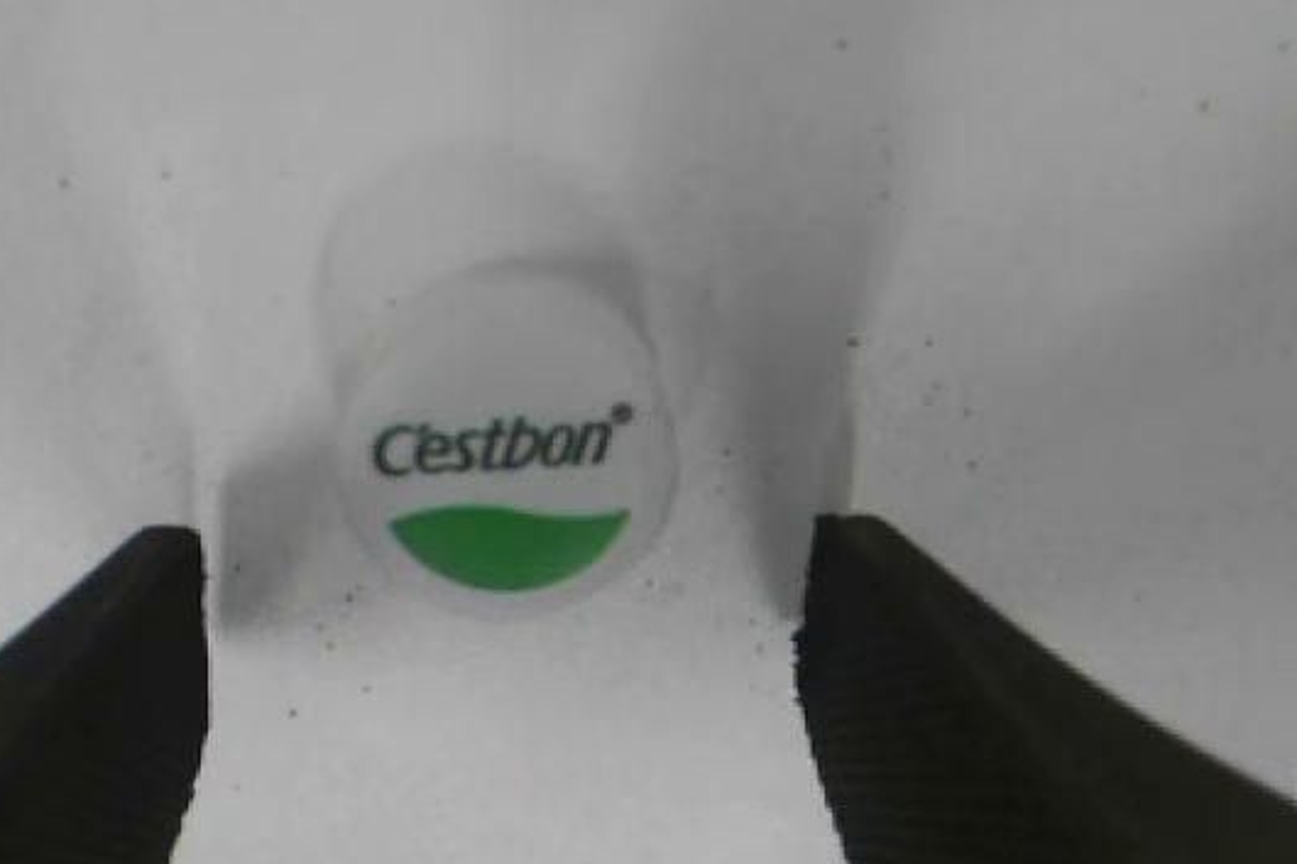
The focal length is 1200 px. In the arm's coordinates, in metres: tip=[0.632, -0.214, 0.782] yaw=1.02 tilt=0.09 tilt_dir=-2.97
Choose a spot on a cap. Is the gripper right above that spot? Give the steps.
Cap: at (495, 454)
Spot straight below the gripper: (508, 613)
Error right in the image ≈ -0.001 m
Error up in the image ≈ 0.024 m
Image right, in the arm's axes = (cos(yaw), sin(yaw)) = (cos(1.02), sin(1.02)) = (0.523, 0.852)
Image up, in the arm's axes = (-sin(yaw), cos(yaw)) = (-0.852, 0.523)
Move = error right * image right + error up * image up = -0.001 * (0.523, 0.852) + 0.024 * (-0.852, 0.523) = (-0.021, 0.012) m
Goal = tip + move = (0.632, -0.214) + (-0.021, 0.012) = (0.611, -0.202) m
Length of the move = sqrt((-0.021)^2 + 0.012^2) = 0.024 m
Lined up (within 0.02 m)? 0.024 >= 0.02, so no
